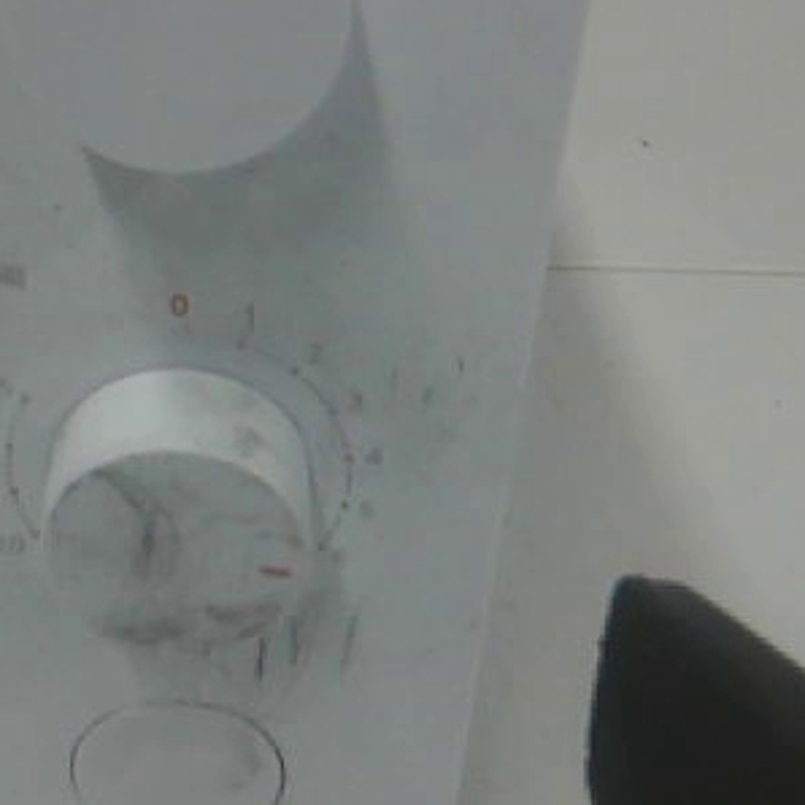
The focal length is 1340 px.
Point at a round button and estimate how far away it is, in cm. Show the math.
Location: (179, 773)
Edges: (71, 776), (282, 776)
Size in the image = 282 - 71 = 211 px
Physical size: about 3.5 cm
Distance = focal length * physical size / size in the image = 1340 * 3.5 / 211 = 22.2 cm
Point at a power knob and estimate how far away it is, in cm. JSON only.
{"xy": [187, 1], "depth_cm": 13.9}
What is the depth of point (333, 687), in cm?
21.4
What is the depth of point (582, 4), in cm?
15.5
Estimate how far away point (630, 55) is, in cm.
62.8
